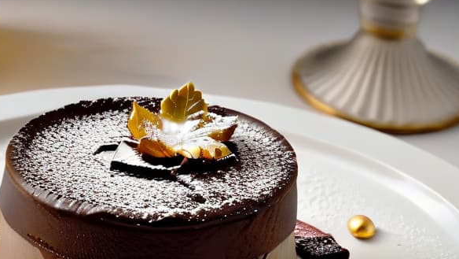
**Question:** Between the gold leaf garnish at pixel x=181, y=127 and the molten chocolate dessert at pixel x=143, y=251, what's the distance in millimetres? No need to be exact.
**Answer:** about 48 millimetres

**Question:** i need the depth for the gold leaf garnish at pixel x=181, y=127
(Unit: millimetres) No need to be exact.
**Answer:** about 457 millimetres

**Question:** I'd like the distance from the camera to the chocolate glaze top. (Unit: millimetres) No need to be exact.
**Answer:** about 428 millimetres

